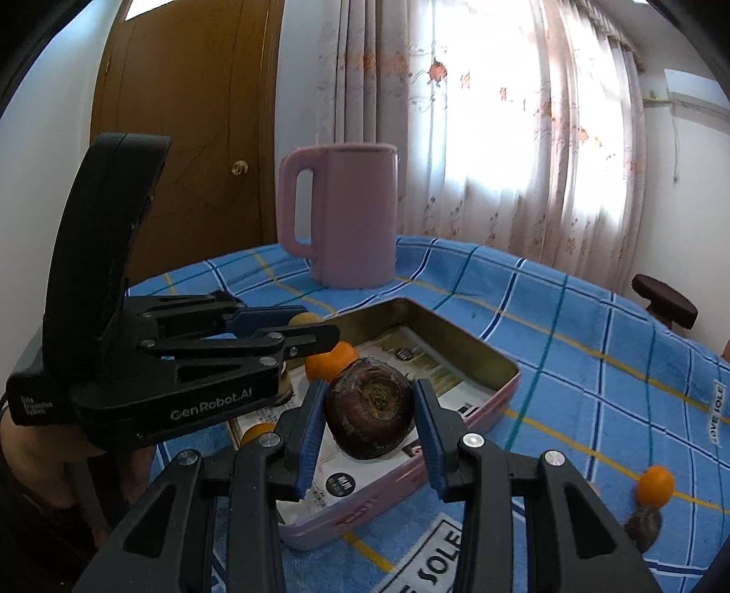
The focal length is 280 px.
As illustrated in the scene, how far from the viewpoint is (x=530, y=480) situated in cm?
6.1

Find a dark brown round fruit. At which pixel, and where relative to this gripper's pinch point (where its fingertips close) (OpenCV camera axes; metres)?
(368, 421), offset (-0.001, 0.003, -0.031)

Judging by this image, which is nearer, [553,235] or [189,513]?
[189,513]

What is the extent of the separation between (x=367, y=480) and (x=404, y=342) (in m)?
0.16

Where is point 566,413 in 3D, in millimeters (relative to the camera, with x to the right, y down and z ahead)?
(181, 90, 197)

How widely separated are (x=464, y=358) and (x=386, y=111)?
962mm

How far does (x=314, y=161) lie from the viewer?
335 millimetres

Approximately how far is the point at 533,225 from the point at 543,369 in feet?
3.92

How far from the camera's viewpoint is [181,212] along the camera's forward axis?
31.95 inches

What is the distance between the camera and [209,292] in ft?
1.22

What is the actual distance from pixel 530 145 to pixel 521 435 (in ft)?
4.46

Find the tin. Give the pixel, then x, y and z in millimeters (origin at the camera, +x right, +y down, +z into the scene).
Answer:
[466, 347], at (86, 29, 236)

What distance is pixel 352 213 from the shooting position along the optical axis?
37.2 cm

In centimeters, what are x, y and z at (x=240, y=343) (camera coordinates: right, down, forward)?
(-5.4, 1.3, 11.0)

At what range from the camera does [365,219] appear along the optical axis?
14.88 inches

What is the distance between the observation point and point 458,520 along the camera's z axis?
0.425 feet

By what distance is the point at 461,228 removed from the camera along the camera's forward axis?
1146mm

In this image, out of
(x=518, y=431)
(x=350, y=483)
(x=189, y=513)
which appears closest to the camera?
(x=189, y=513)

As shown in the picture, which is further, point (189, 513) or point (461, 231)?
point (461, 231)
